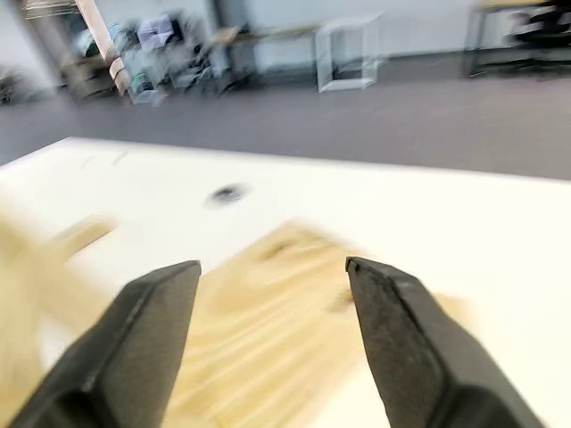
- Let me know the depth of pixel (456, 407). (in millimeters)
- 51 mm
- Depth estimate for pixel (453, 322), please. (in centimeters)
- 6.1 cm
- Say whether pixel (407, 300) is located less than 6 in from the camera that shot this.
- yes
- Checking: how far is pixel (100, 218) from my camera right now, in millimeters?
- 426 mm
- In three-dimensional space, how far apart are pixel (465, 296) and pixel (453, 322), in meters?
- 0.197 m
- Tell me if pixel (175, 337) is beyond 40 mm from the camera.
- yes
